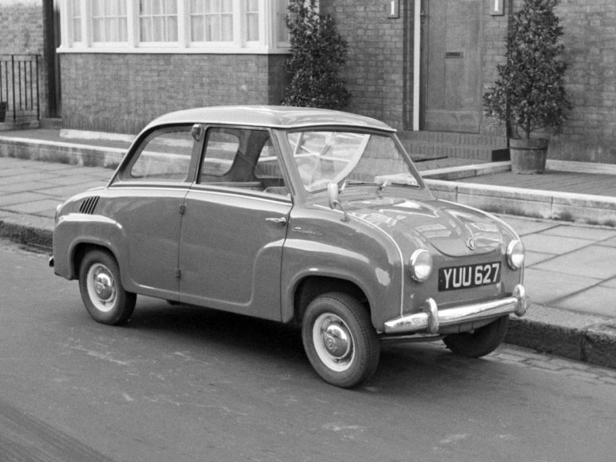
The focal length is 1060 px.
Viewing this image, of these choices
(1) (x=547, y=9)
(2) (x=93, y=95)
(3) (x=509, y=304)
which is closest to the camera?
(3) (x=509, y=304)

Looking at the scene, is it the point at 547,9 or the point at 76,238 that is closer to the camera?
the point at 76,238

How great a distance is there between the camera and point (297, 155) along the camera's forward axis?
6.10 metres

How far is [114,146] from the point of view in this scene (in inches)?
678

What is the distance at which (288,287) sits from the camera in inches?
229

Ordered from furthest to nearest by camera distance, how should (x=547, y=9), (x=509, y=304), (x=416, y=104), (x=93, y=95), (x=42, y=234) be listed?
(x=93, y=95), (x=416, y=104), (x=547, y=9), (x=42, y=234), (x=509, y=304)

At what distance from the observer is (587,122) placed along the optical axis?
41.9 feet

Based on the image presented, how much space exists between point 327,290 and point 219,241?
0.81 meters

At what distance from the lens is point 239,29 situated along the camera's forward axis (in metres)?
15.7

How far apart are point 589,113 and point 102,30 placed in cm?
910

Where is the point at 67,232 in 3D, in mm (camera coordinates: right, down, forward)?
(-1624, 9, 7127)

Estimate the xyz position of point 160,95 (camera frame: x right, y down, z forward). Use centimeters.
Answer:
(-239, -219, 1712)

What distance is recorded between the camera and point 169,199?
653cm

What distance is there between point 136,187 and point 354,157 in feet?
4.87

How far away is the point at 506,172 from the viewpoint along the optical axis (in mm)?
12898

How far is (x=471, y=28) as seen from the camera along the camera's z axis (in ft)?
45.9

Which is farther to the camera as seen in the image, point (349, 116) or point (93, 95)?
point (93, 95)

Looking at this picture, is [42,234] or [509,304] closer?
[509,304]

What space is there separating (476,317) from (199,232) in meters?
1.79

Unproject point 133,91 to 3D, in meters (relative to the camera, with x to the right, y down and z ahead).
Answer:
(-2.91, -2.32, 17.60)

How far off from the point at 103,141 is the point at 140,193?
11640mm

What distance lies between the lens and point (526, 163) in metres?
12.7

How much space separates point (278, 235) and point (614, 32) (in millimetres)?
7821
